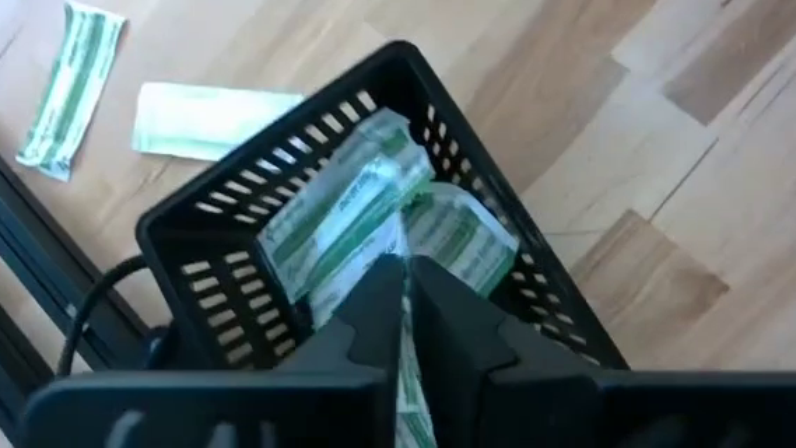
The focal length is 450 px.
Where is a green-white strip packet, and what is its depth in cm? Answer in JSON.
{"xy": [84, 62], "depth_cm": 23.6}
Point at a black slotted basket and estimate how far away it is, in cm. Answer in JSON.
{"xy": [242, 326], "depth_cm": 17.5}
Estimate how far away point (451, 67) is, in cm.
19.5
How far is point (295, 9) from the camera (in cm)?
21.2
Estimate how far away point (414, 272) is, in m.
0.093
